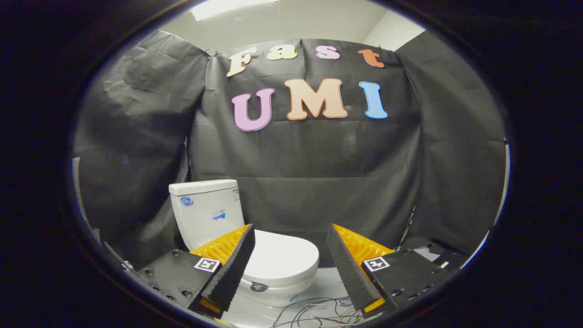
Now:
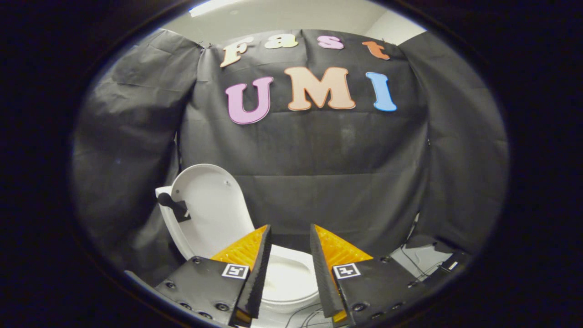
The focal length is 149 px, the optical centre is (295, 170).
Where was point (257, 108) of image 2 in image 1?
[260, 117]
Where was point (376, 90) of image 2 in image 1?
[368, 99]
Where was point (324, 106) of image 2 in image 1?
[318, 116]
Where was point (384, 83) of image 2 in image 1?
[376, 91]
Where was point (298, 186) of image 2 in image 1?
[295, 187]
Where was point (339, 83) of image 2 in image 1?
[333, 94]
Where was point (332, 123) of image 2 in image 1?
[327, 130]
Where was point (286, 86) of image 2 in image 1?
[285, 97]
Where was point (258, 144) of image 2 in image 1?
[260, 149]
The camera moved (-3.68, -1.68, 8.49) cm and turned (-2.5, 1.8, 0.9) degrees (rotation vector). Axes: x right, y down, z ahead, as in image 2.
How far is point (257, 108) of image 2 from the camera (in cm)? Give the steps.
Same point in image 1: (260, 117)
Lens distortion: too large to triangulate
Depth by eye ~ 70.3 cm
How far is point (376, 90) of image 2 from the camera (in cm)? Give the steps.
Same point in image 1: (368, 99)
Lens distortion: too large to triangulate
Depth by eye ~ 58.2 cm
